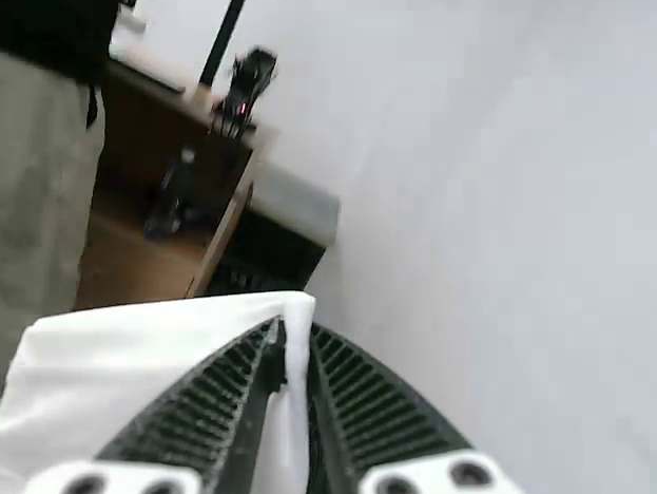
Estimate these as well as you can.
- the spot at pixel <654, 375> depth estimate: 20.6 inches.
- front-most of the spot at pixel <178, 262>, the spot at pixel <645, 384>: The spot at pixel <645, 384>.
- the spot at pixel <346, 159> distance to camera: 65.6 inches.
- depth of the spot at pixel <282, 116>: 64.3 inches.
